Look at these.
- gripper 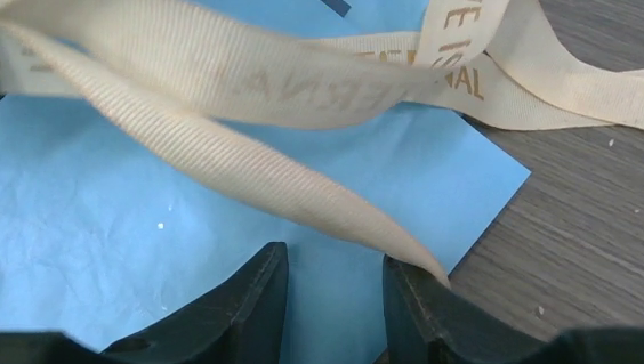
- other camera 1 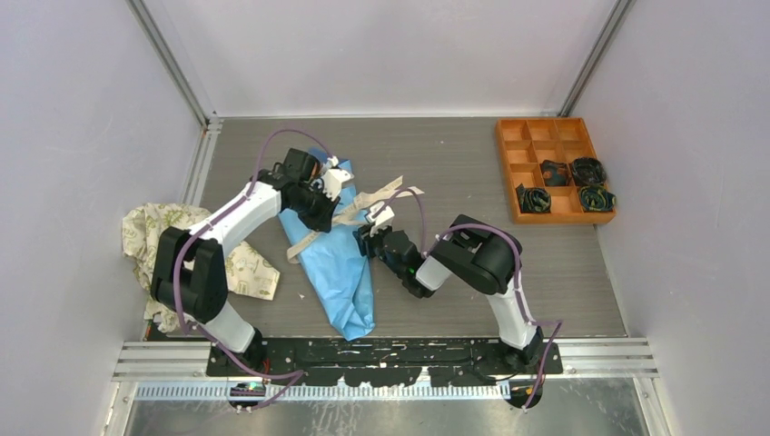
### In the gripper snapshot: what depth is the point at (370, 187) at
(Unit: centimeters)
The range from the camera to the point at (370, 187) is 16.0 cm.

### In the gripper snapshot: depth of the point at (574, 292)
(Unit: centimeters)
The photo places the point at (574, 292) at a depth of 15.0 cm.

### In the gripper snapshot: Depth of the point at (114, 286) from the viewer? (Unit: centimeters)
The range from the camera to the point at (114, 286) is 14.1 cm.

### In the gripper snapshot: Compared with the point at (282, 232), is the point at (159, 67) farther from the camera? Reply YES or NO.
NO.

